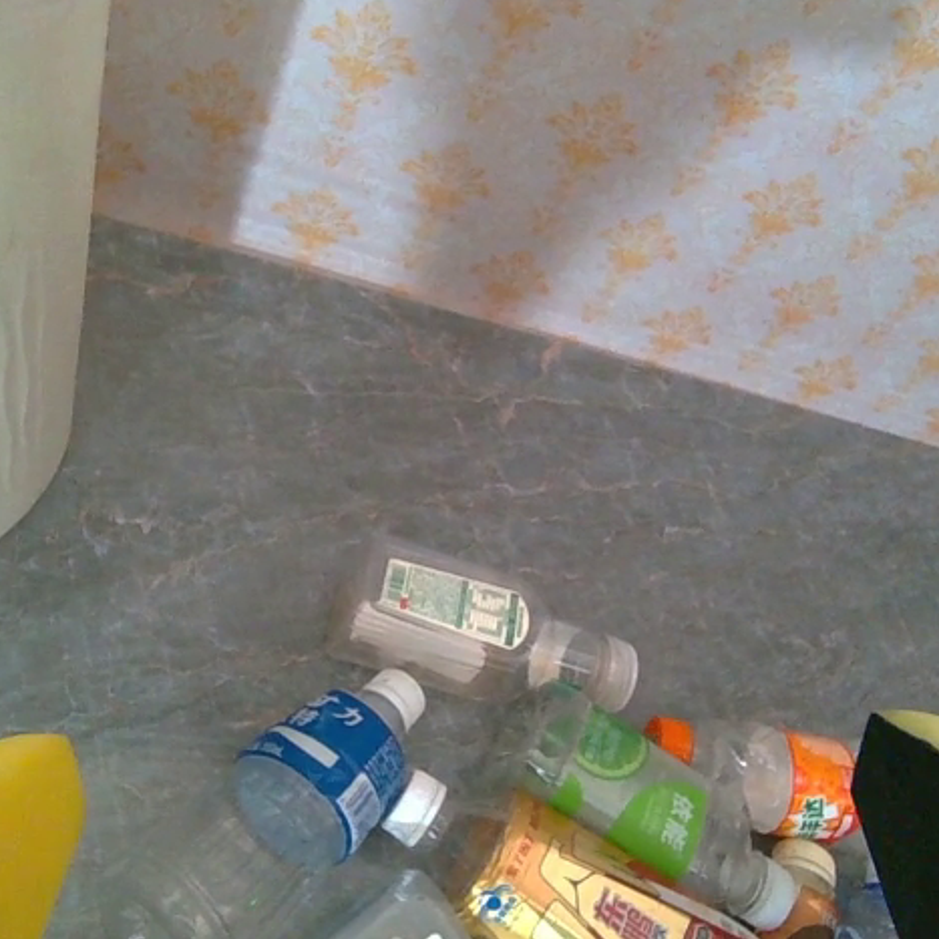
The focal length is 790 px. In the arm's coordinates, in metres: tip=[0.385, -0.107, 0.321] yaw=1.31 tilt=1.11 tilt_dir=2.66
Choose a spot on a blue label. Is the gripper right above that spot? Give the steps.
Blue label: at (336, 742)
Going straight down, the gripper lands at: (179, 937)
Offset right in the image ≈ 0.045 m
Offset up in the image ≈ 0.069 m
Image right, in the arm's axes = (cos(yaw), sin(yaw)) = (cos(1.31), sin(1.31)) = (0.258, 0.966)
Image up, in the arm's axes = (-sin(yaw), cos(yaw)) = (-0.966, 0.258)
Move = offset right × image right + offset up × image up = 0.045 × (0.258, 0.966) + 0.069 × (-0.966, 0.258) = (-0.055, 0.061) m
New position = tip + move = (0.385, -0.107) + (-0.055, 0.061) = (0.330, -0.046) m
Distance to move = √((-0.055)² + 0.061²) = 0.082 m
Lined up (within 0.02 m)? 0.082 ≥ 0.02, so no
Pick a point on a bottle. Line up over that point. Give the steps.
Bottle: at (427, 612)
Going straight down, the gripper lands at: (179, 937)
Offset right in the image ≈ 0.085 m
Offset up in the image ≈ 0.135 m
Image right, in the arm's axes = (cos(yaw), sin(yaw)) = (cos(1.31), sin(1.31)) = (0.258, 0.966)
Image up, in the arm's axes = (-sin(yaw), cos(yaw)) = (-0.966, 0.258)
Move = offset right × image right + offset up × image up = 0.085 × (0.258, 0.966) + 0.135 × (-0.966, 0.258) = (-0.108, 0.117) m
New position = tip + move = (0.385, -0.107) + (-0.108, 0.117) = (0.277, 0.010) m
Distance to move = √((-0.108)² + 0.117²) = 0.159 m
Lined up to begin with (within 0.02 m)? 0.159 ≥ 0.02, so no
